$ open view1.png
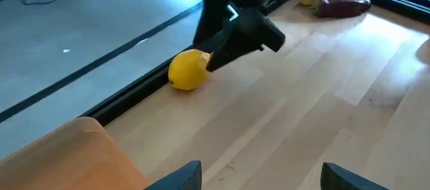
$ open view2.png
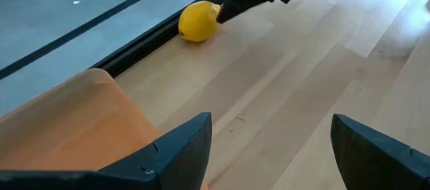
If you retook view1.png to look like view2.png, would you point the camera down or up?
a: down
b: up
a
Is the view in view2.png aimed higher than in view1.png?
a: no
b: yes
a
